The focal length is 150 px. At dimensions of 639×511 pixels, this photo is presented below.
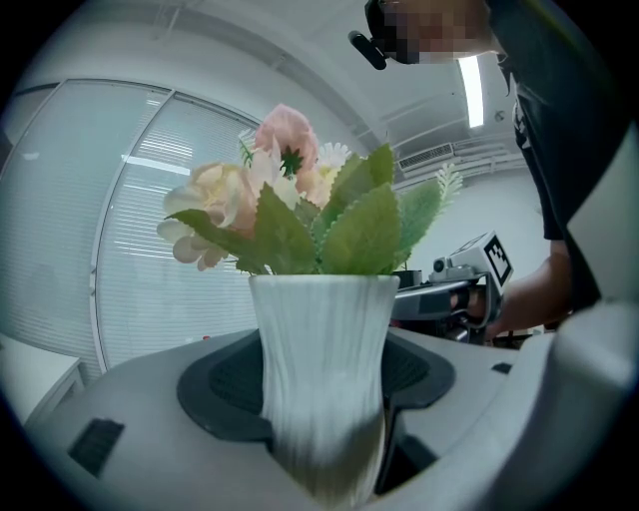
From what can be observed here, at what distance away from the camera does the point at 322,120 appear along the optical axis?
1618mm

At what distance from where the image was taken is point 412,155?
2003 millimetres

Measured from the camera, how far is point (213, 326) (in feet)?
2.207

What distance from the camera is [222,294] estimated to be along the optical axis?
2.419 ft

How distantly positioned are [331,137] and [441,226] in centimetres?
239.6

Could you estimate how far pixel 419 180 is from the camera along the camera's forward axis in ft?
7.200

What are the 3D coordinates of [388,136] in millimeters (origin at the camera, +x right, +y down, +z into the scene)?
(1179, -2037, 2056)

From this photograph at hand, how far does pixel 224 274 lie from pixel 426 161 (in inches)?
120.44

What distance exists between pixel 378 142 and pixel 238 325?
10.561 ft

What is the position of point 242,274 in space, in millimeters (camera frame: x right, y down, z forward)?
(-465, 121, 837)

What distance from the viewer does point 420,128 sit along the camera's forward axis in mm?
1775

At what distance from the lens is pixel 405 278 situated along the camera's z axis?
1604mm

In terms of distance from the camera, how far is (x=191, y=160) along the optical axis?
632 millimetres

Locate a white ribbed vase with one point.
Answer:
(322, 369)

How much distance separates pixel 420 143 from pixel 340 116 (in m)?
1.503
